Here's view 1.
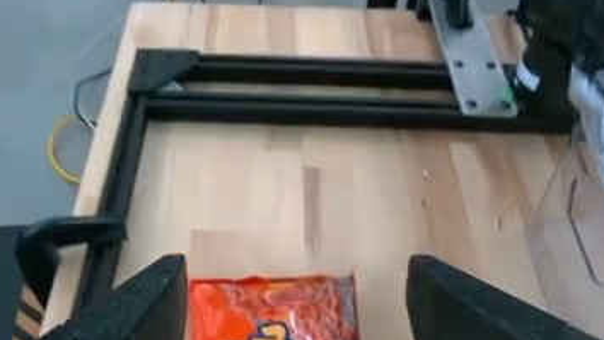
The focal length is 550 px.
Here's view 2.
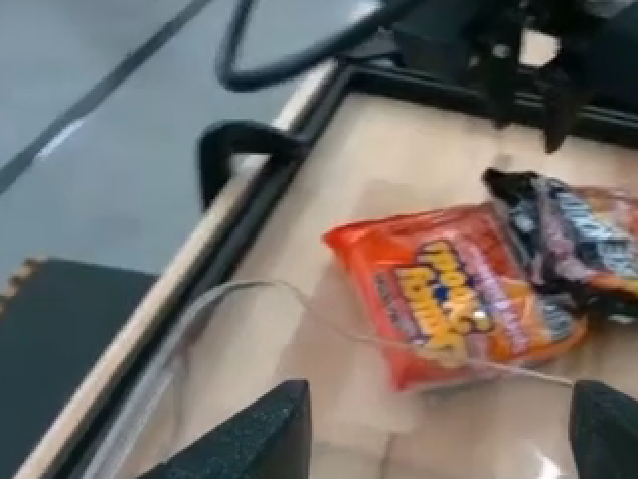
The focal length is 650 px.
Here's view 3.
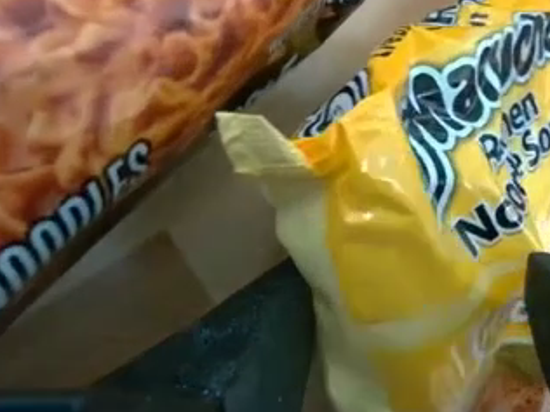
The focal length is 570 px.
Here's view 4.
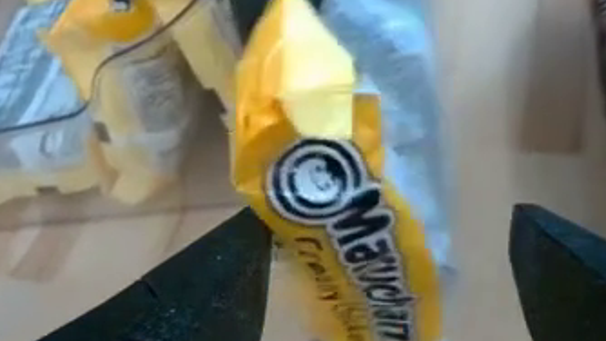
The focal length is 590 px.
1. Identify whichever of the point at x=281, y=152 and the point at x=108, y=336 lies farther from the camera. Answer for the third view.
The point at x=108, y=336.
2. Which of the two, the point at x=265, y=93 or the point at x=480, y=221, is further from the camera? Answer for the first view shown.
The point at x=265, y=93.
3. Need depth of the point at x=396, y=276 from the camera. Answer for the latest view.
10.4 cm.
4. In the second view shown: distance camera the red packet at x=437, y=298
36.4 cm.
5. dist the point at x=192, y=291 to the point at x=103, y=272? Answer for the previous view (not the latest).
1.7 cm.
